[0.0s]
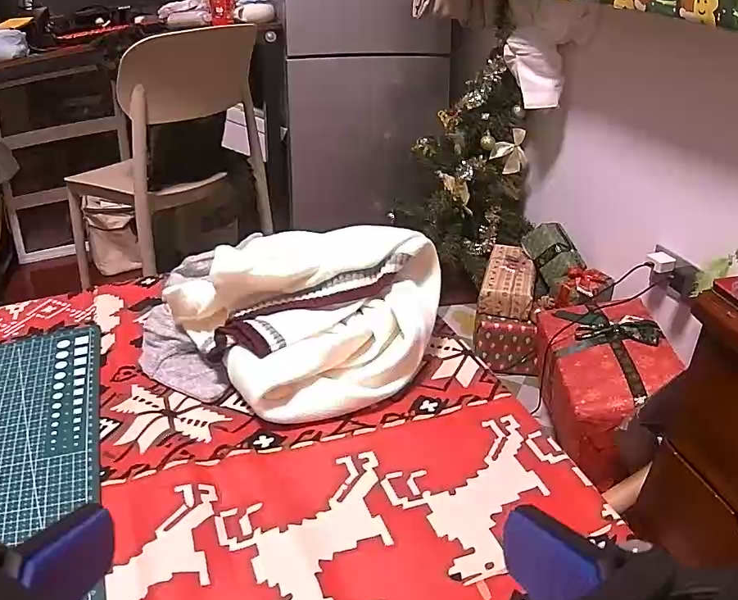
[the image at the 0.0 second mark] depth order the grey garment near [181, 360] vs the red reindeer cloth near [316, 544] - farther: the grey garment
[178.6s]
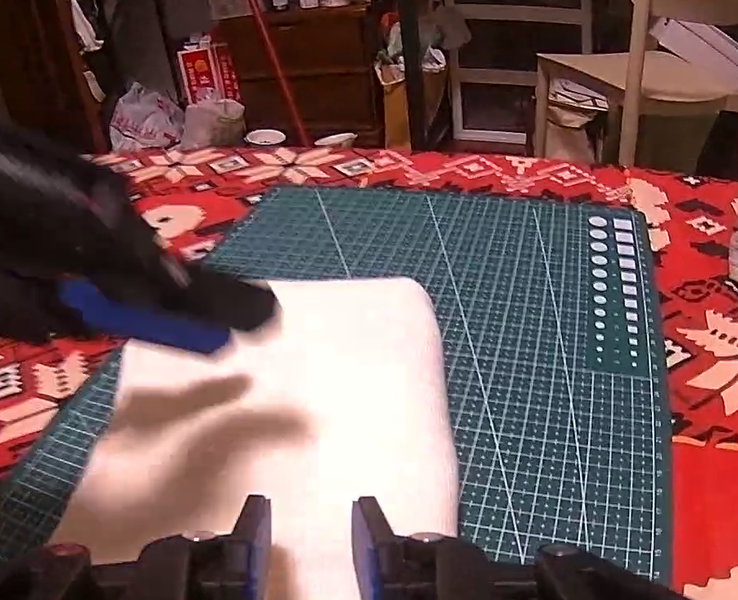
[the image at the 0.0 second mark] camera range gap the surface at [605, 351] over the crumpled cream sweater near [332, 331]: 567 mm
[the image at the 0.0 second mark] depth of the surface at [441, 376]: 487 mm
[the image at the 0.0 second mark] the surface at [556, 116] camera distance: 1433 mm
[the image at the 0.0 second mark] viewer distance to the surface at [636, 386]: 925 mm
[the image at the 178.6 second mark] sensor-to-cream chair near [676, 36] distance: 1296 mm
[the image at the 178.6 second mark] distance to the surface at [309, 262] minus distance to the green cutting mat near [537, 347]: 91 mm
